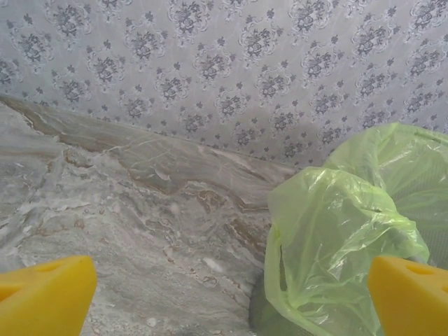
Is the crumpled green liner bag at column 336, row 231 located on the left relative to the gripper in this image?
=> no
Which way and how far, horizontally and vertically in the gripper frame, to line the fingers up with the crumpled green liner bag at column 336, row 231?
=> right: 6.6cm / down: 3.7cm
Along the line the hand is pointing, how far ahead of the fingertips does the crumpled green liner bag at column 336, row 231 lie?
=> approx. 6.9cm
